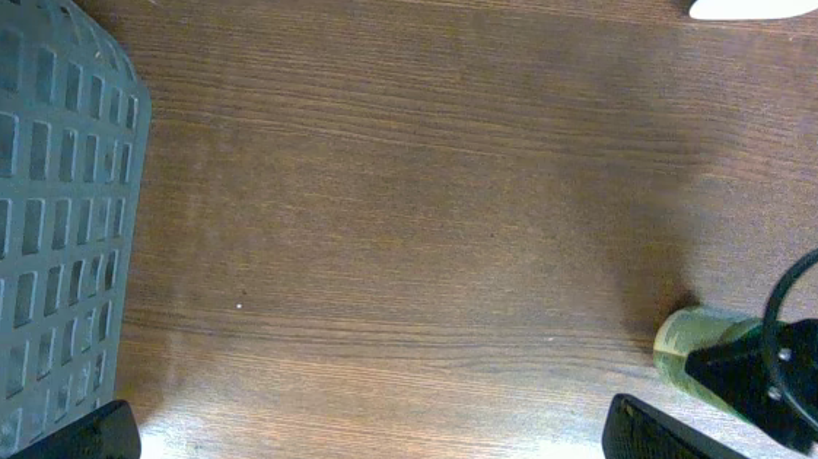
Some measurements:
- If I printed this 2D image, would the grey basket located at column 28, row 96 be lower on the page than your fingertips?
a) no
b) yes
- a) no
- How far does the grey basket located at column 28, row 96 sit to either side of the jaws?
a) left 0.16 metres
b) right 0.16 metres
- a) left 0.16 metres
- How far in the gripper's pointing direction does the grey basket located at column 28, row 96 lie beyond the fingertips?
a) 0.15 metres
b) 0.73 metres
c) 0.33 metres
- a) 0.15 metres
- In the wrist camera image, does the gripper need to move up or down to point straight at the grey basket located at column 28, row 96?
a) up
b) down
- a) up
